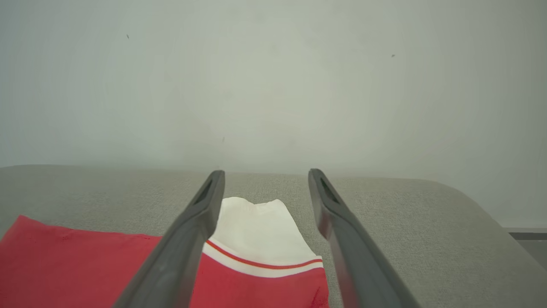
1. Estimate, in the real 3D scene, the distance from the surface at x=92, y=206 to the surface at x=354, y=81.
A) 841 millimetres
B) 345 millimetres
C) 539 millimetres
C
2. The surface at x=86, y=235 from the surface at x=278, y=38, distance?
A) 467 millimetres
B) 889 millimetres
A
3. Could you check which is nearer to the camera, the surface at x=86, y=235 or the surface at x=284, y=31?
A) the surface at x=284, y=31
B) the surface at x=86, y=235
B
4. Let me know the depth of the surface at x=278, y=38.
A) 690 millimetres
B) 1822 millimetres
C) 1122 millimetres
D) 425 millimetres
D
